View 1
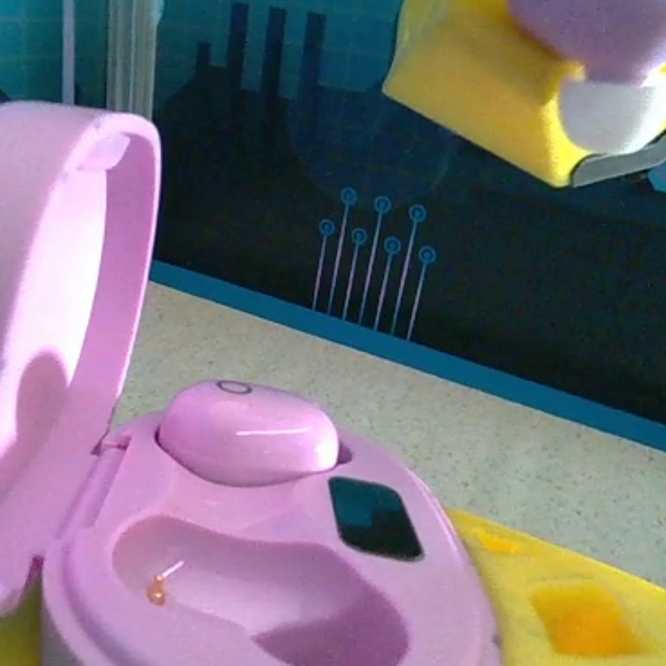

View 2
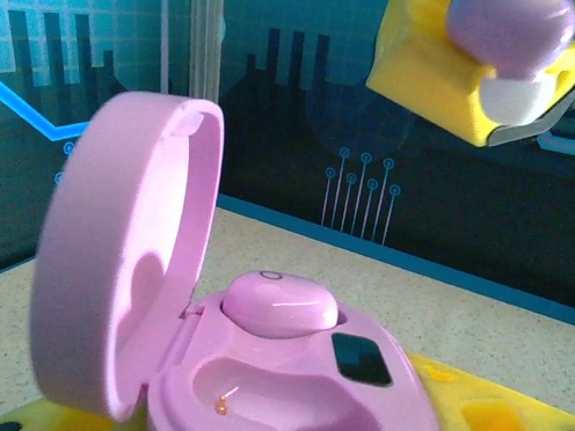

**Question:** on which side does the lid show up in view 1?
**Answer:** Left

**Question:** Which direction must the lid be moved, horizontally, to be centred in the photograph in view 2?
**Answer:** Right

